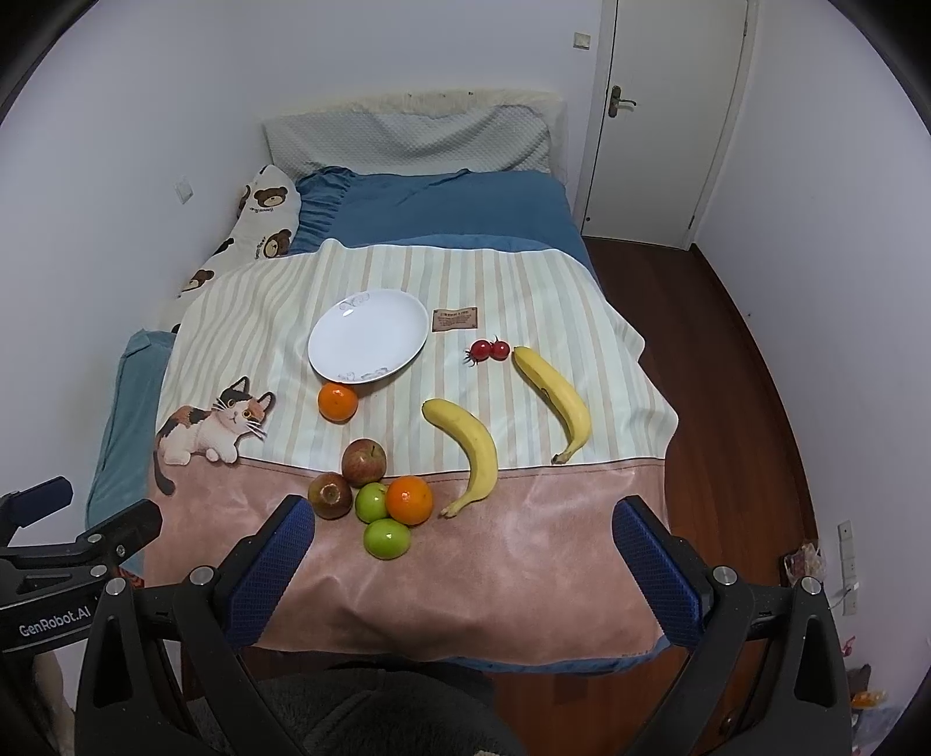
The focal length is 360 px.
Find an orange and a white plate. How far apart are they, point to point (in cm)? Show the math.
Orange: at (338, 403), depth ≈ 49.3 cm
White plate: at (368, 335), depth ≈ 58.3 cm
Difference in the image plane ≈ 11.3 cm
Depth difference = 58.3 − 49.3 = 9.0 cm
Total distance = √(difference in the image plane² + depth difference²) = √(11.3² + 9.0²) = 14.4 cm
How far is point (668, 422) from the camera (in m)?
0.481
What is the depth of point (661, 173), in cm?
152.6
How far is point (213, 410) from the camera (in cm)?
48.4
